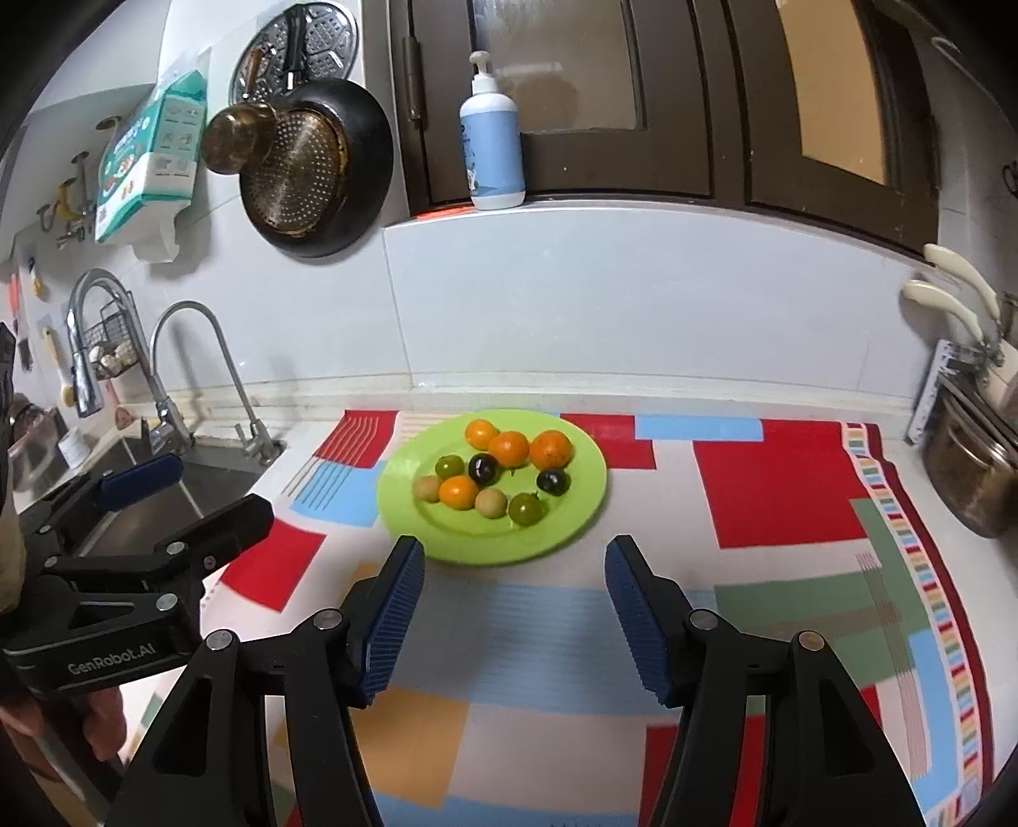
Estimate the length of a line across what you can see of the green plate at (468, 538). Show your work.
Physical span ≈ 21.3 cm
Edges: (377, 495), (606, 479)
Apparent span = √((606 - 377)² + (495 - 479)²) = 230 px
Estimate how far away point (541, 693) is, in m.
0.210
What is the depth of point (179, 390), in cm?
59.2
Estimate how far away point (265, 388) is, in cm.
53.2
